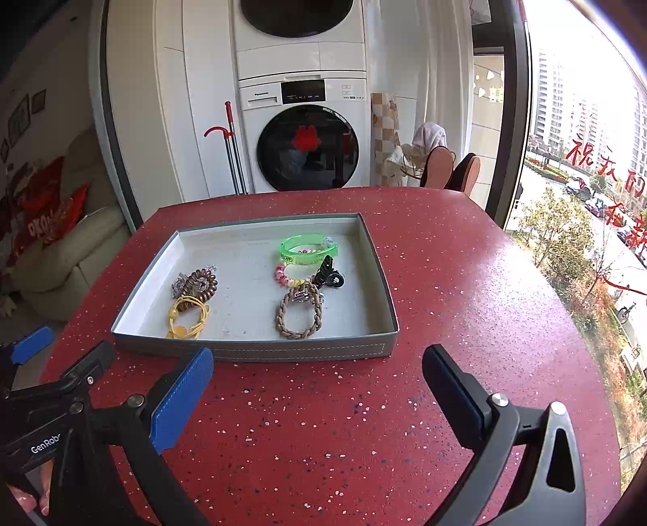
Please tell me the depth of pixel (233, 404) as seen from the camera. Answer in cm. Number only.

18

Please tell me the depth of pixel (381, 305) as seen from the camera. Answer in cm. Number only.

24

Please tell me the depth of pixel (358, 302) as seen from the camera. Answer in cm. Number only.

26

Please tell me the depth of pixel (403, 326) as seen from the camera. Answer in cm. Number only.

24

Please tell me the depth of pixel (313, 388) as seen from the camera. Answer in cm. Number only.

19

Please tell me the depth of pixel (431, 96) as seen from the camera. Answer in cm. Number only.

82

